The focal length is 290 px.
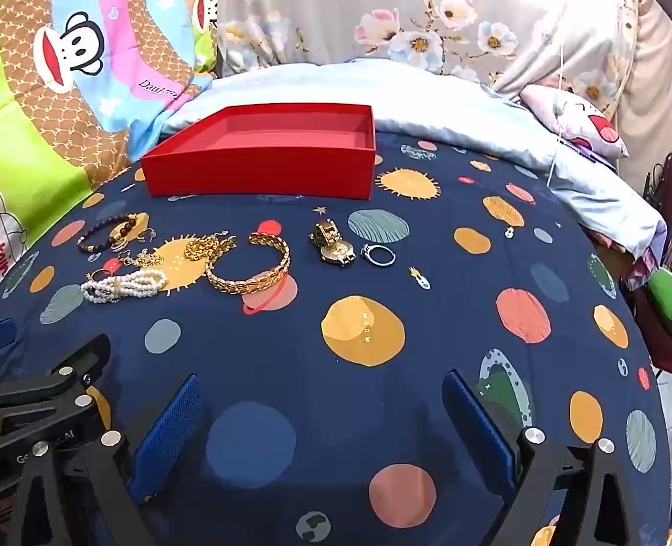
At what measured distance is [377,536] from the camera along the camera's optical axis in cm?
8.4

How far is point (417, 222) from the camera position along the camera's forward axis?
9.62 inches

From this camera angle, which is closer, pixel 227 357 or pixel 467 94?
pixel 227 357

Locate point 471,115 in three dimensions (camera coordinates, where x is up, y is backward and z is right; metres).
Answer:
(0.369, -0.565, 0.315)

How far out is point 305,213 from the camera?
0.245m

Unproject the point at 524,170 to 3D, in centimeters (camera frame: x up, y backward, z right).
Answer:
(18.2, -41.8, 32.7)

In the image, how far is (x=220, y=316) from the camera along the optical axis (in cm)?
16.5

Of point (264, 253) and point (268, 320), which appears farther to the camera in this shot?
point (264, 253)

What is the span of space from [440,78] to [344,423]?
1223 mm

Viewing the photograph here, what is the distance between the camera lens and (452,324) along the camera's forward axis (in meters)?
0.167

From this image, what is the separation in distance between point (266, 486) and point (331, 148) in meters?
0.237

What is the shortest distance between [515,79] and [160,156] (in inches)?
50.05

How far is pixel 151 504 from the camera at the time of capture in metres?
0.081

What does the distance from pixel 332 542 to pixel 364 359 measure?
0.304 ft

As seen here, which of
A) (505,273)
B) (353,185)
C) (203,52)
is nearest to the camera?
(505,273)

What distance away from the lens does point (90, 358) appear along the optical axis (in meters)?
0.100

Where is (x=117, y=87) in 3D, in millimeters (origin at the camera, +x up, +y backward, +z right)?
(411, -408, -457)

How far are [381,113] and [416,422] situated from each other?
17.84 inches

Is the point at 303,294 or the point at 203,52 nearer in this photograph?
the point at 303,294

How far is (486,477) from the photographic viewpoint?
6.7 centimetres

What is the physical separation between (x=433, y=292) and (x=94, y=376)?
201 millimetres

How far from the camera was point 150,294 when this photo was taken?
17.2 cm

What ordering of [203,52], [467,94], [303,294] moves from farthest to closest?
[467,94], [203,52], [303,294]
